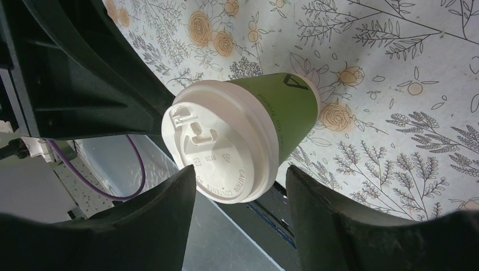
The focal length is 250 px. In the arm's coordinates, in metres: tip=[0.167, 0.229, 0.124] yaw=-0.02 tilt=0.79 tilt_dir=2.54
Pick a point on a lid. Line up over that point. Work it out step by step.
Lid: at (207, 145)
Going straight down, the gripper lands at: (240, 168)
Offset right in the picture ≈ -0.021 m
Offset up in the picture ≈ 0.012 m
Picture right, in the arm's axes = (cos(yaw), sin(yaw)) = (cos(-0.02), sin(-0.02)) = (1.000, -0.020)
Picture up, in the arm's axes = (-sin(yaw), cos(yaw)) = (0.020, 1.000)
Move = offset right × picture right + offset up × picture up = -0.021 × (1.000, -0.020) + 0.012 × (0.020, 1.000) = (-0.021, 0.012) m
Target = tip + move = (0.167, 0.229) + (-0.021, 0.012) = (0.146, 0.241) m
Length of the move = √((-0.021)² + 0.012²) = 0.024 m
Lined up before the move (within 0.02 m)? 0.024 ≥ 0.02, so no
